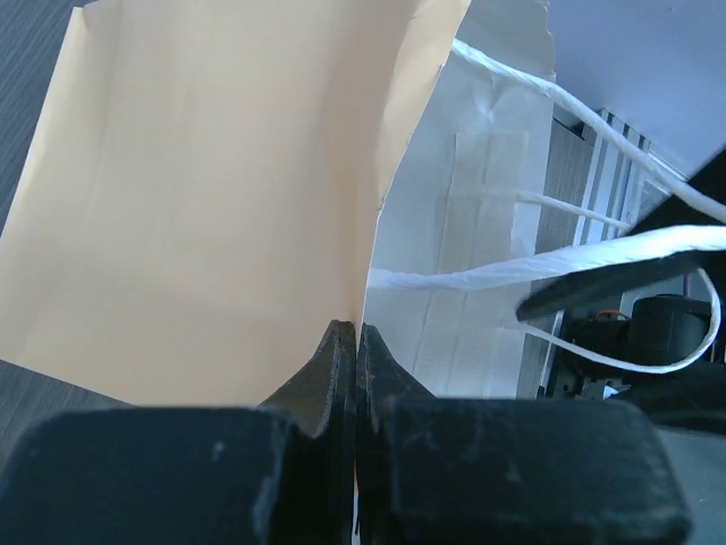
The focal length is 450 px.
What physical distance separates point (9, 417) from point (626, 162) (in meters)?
0.684

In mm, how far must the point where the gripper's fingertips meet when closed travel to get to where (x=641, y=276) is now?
101

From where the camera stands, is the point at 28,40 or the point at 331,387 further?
the point at 28,40

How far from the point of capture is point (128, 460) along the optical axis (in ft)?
0.104

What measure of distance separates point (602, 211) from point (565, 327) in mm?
164

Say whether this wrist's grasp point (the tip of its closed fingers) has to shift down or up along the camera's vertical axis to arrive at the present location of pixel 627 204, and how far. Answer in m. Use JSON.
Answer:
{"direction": "up", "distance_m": 0.107}

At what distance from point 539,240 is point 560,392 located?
166 millimetres

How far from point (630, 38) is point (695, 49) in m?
0.066

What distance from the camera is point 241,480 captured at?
0.031 metres

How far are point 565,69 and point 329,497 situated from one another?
1.968 ft

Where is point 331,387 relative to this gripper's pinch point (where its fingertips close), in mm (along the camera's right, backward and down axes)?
(-3, 61, 4)

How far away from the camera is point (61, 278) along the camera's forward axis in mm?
289

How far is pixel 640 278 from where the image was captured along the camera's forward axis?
0.153 meters

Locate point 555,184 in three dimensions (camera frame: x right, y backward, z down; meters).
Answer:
(0.225, -0.521, -0.106)

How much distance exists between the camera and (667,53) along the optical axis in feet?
1.564

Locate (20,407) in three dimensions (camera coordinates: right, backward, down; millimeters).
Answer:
(-236, -303, 91)

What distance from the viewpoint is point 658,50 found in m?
0.476

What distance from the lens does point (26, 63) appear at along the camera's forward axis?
33.4cm

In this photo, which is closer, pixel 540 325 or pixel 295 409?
pixel 295 409

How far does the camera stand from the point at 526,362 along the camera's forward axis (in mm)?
466

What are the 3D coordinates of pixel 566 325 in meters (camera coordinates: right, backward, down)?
(0.220, -0.482, 0.055)

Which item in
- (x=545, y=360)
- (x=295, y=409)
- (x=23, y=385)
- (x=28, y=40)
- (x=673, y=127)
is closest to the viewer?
(x=295, y=409)

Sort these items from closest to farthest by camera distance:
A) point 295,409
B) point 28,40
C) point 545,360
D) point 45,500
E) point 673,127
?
point 45,500 < point 295,409 < point 28,40 < point 545,360 < point 673,127

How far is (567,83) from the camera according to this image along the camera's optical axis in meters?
0.551

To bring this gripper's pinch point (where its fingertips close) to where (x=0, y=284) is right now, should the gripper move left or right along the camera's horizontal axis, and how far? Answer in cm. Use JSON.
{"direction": "left", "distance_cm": 23.3}

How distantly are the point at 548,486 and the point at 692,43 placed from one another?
1.956 feet
